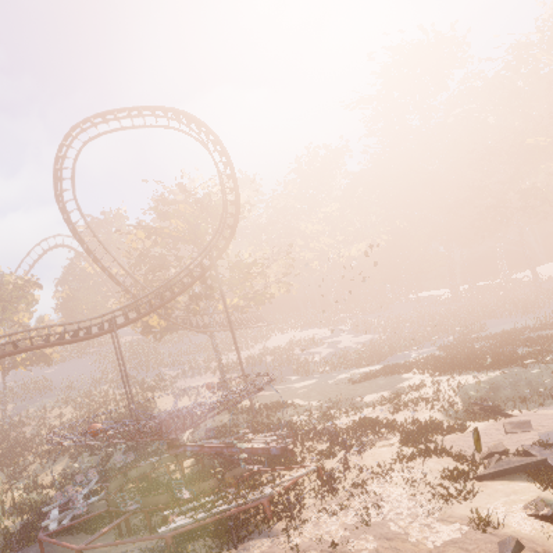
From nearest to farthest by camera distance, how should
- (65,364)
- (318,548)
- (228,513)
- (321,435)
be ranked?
1. (318,548)
2. (228,513)
3. (321,435)
4. (65,364)

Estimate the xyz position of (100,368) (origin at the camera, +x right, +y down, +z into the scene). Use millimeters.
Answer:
(-25718, 13573, 60815)

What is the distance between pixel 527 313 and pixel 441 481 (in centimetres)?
4326

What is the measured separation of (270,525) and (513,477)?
7.36 meters

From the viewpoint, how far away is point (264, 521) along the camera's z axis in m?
12.9

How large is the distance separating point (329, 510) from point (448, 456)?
5215 mm

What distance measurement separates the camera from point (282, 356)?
4983 centimetres

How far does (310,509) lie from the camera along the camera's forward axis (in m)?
13.5

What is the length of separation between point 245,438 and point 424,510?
38.6 feet

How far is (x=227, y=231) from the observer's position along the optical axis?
39444mm

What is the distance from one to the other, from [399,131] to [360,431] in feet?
220

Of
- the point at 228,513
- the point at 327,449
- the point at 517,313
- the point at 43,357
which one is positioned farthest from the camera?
the point at 517,313

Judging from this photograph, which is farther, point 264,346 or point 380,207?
point 380,207

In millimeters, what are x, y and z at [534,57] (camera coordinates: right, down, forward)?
(31512, -26797, 64874)

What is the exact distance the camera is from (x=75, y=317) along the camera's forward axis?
238 feet

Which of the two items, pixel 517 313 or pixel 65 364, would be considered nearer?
pixel 517 313

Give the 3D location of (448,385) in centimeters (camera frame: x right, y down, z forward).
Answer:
(871, 582, 2414)

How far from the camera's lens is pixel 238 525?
12.8 metres

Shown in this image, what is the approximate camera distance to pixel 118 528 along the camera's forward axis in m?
15.3

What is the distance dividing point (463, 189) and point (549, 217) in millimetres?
11759

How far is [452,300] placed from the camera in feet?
241

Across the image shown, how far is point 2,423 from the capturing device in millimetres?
40099

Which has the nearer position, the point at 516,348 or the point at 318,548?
the point at 318,548
